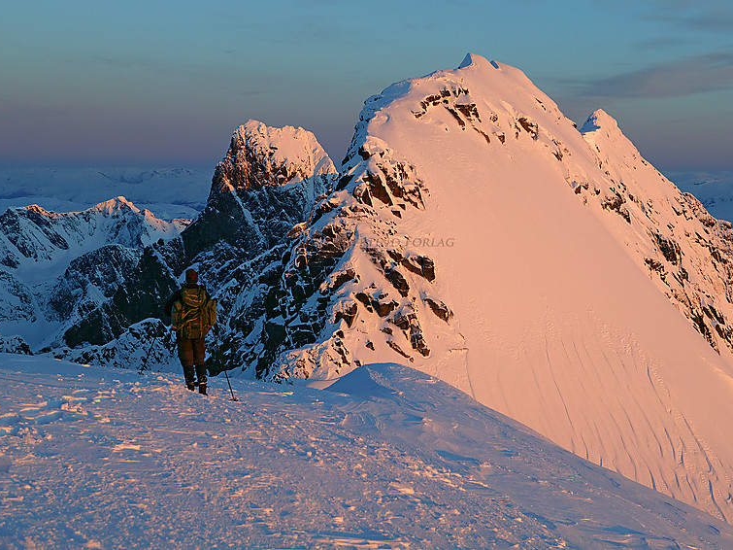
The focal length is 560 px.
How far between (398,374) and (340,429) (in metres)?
6.12

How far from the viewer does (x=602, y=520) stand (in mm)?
8597

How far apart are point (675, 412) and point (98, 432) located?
71.7m

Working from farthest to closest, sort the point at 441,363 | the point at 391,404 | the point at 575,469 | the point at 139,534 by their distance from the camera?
the point at 441,363, the point at 391,404, the point at 575,469, the point at 139,534

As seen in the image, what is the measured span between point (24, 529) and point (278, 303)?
2373 inches

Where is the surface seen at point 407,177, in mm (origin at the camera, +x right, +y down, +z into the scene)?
(5245, -12506, 71554)

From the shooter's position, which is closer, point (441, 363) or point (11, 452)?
point (11, 452)

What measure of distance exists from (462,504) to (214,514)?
11.6 feet

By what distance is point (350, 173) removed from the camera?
2839 inches

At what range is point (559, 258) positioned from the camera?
77.6m

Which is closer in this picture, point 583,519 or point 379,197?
point 583,519

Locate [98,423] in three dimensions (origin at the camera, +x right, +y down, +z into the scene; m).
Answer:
(-4.42, 2.44, 9.39)

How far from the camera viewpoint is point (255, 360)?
208 feet

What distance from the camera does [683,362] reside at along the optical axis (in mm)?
74463

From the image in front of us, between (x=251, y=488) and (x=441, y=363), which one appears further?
(x=441, y=363)

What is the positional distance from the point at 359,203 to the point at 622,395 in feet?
126

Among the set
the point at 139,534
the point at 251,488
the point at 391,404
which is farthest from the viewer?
the point at 391,404

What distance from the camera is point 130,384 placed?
1269 cm

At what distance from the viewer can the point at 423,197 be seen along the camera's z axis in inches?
2856

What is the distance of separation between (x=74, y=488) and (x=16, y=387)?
5735 millimetres

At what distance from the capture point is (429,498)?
812 centimetres

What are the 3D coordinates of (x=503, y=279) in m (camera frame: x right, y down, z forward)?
(17.08, 0.54, 69.23)

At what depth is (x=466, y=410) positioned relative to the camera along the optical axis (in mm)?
13864
